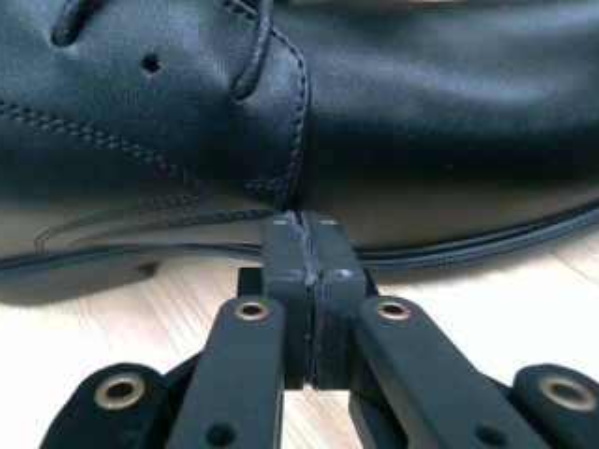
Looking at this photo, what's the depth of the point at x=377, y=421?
Approximately 7.0 centimeters.
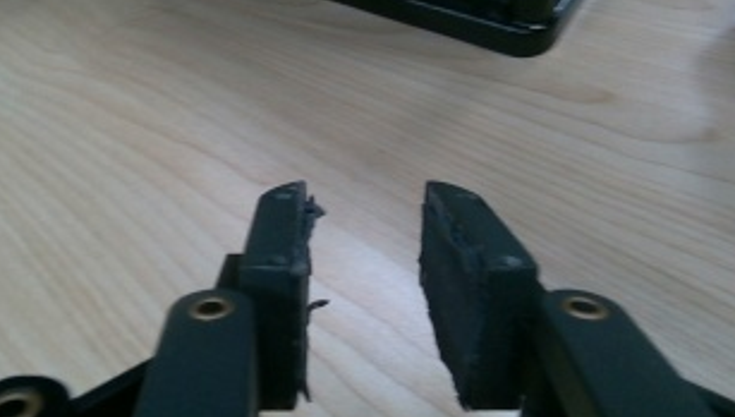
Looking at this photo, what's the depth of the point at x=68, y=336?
Approximately 17.5 centimeters.
